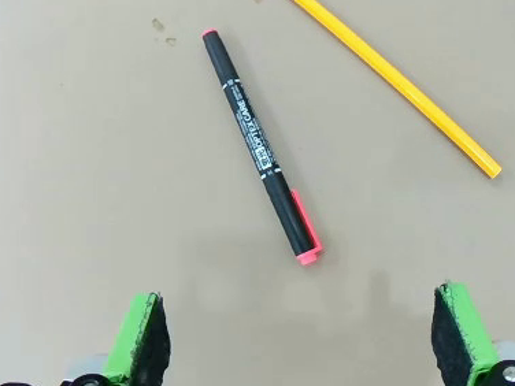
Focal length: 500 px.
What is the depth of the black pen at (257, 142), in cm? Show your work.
Actual size ~ 13.3 cm
Edge pixels: (207, 30), (312, 262)
Size in pixels = sqrt((312 - 207)**2 + (262 - 30)**2) = 255 px
Depth = focal length * actual size / size in pixels = 500 * 13.3 / 255 = 26.1 cm
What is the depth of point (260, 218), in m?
0.25
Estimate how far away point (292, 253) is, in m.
0.25
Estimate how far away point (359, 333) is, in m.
0.24
